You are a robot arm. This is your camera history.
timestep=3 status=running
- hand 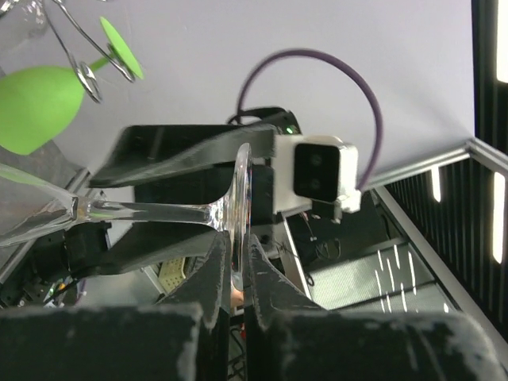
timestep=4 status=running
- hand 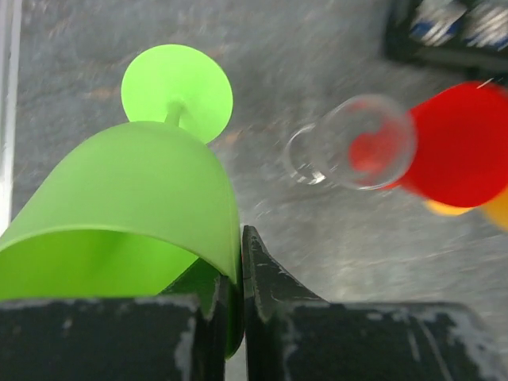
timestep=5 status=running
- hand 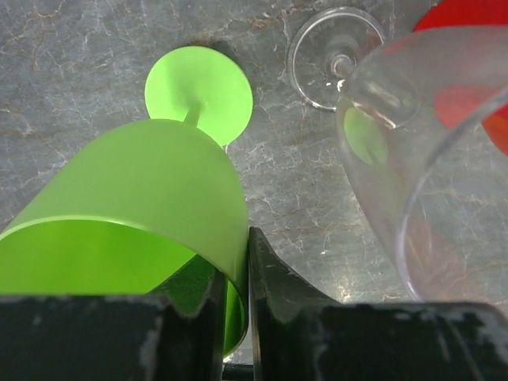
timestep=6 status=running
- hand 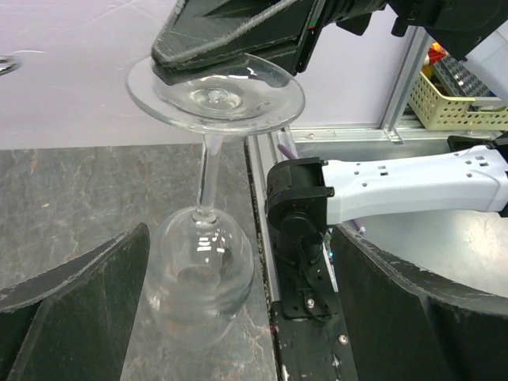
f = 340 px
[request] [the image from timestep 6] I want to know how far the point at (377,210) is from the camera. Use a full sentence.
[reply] By my estimate, the point at (377,210) is 15.3 inches from the camera.
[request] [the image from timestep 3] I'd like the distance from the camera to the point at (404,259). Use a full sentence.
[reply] The estimated depth of the point at (404,259) from the camera is 172.8 inches.
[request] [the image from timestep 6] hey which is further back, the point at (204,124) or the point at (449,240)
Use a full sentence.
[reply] Between the point at (204,124) and the point at (449,240), the object deeper in the scene is the point at (449,240).
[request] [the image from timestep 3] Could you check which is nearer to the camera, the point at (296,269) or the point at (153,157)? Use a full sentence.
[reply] For the point at (296,269) versus the point at (153,157), closer to the camera is the point at (153,157).
